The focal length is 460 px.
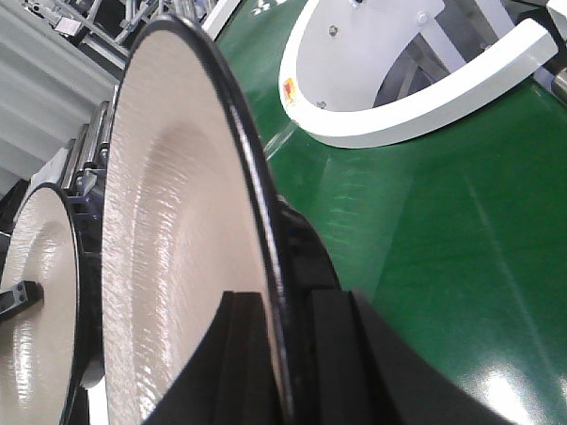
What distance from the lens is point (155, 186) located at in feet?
0.77

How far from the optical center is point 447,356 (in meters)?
0.41

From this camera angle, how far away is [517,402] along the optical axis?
353 mm

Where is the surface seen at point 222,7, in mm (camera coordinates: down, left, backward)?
(-584, 174, -1319)

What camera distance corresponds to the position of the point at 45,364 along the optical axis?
14.37 inches

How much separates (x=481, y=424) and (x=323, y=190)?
1.928 ft

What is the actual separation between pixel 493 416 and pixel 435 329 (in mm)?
380

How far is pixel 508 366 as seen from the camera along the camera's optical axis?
369 mm

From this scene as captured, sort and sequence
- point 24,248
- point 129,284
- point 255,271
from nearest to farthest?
point 255,271, point 129,284, point 24,248

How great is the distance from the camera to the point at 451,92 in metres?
0.52

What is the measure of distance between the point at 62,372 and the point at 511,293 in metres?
0.36

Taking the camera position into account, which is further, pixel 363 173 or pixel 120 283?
pixel 363 173

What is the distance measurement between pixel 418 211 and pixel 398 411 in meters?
0.46

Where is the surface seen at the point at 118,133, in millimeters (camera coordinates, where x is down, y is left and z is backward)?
(-41, 85, -241)

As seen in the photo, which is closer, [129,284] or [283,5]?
[129,284]

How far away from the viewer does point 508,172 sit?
1.499 feet

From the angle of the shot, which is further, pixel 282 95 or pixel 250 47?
pixel 250 47

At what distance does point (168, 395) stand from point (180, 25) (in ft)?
0.35

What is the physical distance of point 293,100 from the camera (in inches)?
28.31

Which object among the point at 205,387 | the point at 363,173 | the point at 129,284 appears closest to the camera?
the point at 205,387

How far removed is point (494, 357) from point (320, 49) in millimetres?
631

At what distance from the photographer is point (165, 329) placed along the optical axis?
0.23m

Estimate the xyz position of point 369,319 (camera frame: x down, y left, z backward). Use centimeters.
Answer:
(2.3, -1.8, -10.1)
